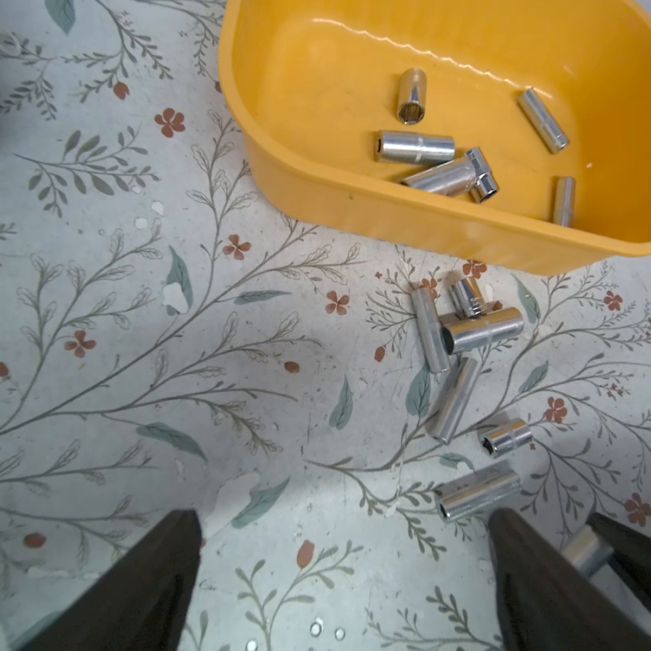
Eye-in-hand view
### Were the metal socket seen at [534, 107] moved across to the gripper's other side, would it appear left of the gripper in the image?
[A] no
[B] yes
B

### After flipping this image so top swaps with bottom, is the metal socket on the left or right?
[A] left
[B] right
B

